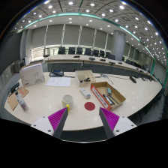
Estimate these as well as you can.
The distance between the camera and the red disc at (90, 106) comes out to 51.3 centimeters.
Of the two, the smaller box at (85, 76) and the small pale cup at (67, 99), the one nearest the camera is the small pale cup.
The range from the camera to the white box at (32, 73) is 55.3 centimeters.
In camera coordinates, the point at (69, 128) has a depth of 33.5 centimeters.
Taking the point at (42, 101) as the reference, the table at (135, 94) is farther away by 26.3 centimeters.
The distance separating the red disc at (90, 106) and the table at (135, 94) is roughly 73.6 centimeters.
